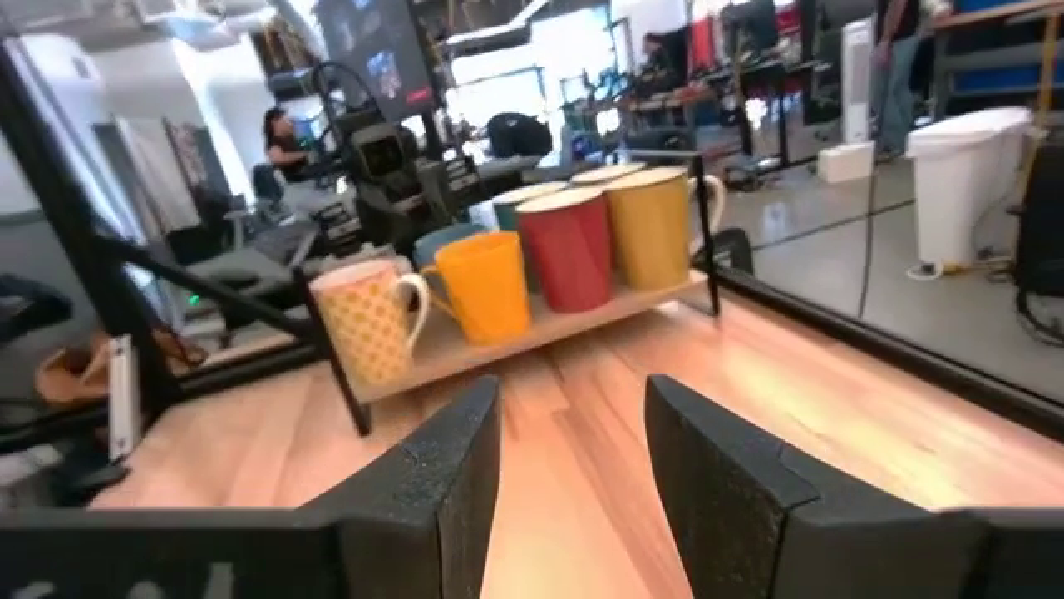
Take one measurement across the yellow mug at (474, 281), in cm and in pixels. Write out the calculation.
Actual size ≈ 11.5 cm
Endpoints: (468, 238), (483, 344)
Size in pixels = √((483 − 468)² + (344 − 238)²) = 107 px
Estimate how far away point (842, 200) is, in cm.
370.5
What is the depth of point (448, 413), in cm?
8.7
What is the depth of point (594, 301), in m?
0.583
